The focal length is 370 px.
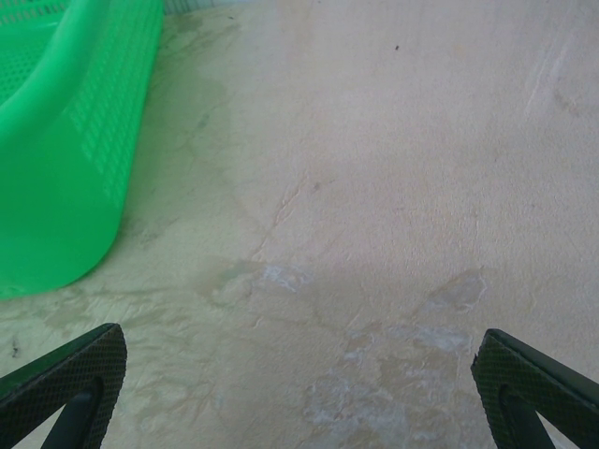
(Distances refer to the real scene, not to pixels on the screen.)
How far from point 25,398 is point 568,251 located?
192 millimetres

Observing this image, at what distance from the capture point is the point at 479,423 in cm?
12.6

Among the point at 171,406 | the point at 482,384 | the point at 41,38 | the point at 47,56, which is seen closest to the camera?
the point at 482,384

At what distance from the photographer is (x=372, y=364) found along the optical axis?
14.2 centimetres

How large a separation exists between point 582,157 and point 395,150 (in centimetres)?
9.4

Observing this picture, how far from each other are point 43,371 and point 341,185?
0.511 ft

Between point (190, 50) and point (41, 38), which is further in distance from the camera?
point (41, 38)

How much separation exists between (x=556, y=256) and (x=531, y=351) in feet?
0.33

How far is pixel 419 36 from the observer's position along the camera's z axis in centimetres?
27.9

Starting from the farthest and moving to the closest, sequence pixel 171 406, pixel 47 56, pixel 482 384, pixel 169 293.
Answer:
pixel 169 293, pixel 171 406, pixel 47 56, pixel 482 384

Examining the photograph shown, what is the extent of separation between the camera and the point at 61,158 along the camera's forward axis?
5.45 inches

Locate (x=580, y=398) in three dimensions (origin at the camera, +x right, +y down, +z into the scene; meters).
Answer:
(0.048, 0.030, 0.062)

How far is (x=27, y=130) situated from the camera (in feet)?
0.36

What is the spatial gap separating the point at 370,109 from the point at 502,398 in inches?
7.33

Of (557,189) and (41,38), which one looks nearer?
(557,189)

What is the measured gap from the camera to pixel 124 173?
0.20m

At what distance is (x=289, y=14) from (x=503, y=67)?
18.7 centimetres

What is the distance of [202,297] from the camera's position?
6.70 inches

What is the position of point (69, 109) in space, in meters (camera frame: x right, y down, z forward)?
(-0.089, -0.044, 0.142)

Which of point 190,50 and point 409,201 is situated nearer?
point 409,201

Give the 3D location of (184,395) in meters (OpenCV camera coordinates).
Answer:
(-0.045, 0.069, 0.145)

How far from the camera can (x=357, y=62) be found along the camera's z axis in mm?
269

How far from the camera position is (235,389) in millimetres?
144
